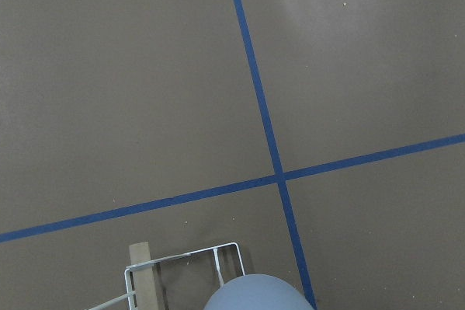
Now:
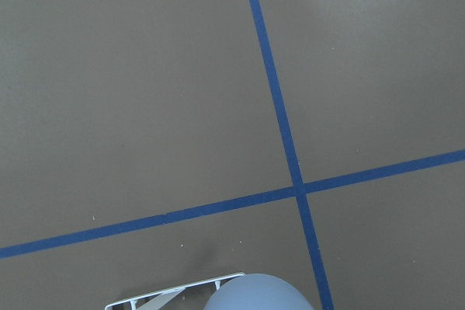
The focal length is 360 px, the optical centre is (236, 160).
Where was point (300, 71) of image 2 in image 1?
[281, 83]
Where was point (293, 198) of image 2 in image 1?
[275, 184]
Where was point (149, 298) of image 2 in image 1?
[160, 264]
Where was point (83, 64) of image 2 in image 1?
[104, 77]
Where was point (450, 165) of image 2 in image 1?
[398, 157]
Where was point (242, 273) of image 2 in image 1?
[235, 243]
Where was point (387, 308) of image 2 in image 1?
[349, 269]
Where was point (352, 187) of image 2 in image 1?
[321, 175]
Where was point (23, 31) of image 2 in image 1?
[53, 49]
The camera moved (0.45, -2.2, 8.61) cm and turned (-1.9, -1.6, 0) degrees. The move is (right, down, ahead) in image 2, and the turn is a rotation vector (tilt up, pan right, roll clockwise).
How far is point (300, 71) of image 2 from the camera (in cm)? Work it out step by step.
Same point in image 1: (281, 83)
Lens distortion: small
Without the rotation = (281, 83) rotated by (1.9, 1.6, 0) degrees = (292, 70)
Shift in x = 292 - 300 = -8 px, too small to triangulate
Depth ≈ 36.3 cm
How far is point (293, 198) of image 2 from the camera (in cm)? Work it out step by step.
Same point in image 1: (275, 184)
Lens distortion: small
Without the rotation = (275, 184) rotated by (1.9, 1.6, 0) degrees = (285, 172)
Shift in y = 172 - 198 = -26 px
Pixels from centre = 172 - 160 = 12 px
Depth = (focal length · move down - pixels from centre · move ahead) / shift = (360 · (-2.2) - 12 · 8.61) / (-26) = (-792 - 103.32) / (-26) = -895.32 / (-26) = 34.4 cm
